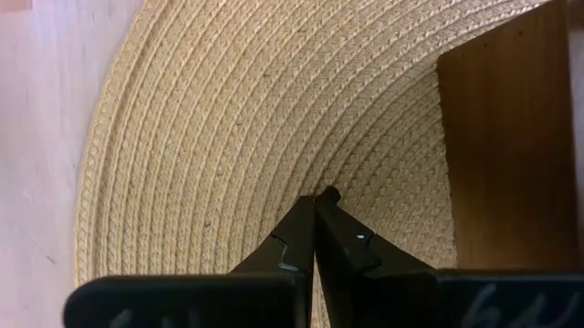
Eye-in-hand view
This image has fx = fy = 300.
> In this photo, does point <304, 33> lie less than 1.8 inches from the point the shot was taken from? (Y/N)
N
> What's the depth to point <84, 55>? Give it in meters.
around 0.106 meters
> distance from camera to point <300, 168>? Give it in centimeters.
around 11.0 centimeters
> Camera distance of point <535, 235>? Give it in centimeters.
around 7.0 centimeters
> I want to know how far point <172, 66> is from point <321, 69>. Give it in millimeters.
around 52 millimeters
